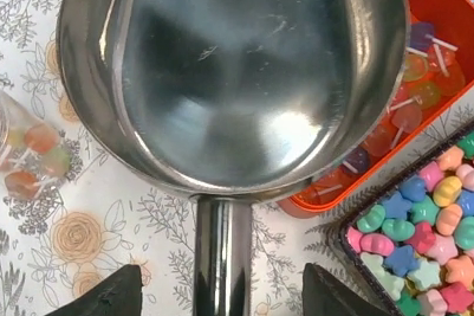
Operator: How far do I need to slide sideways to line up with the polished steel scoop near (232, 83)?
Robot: Right 0.3 cm
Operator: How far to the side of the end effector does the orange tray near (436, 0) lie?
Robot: Right 15.4 cm
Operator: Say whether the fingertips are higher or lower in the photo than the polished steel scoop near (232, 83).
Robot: Lower
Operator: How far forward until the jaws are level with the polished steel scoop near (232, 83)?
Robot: Roughly 6.6 cm
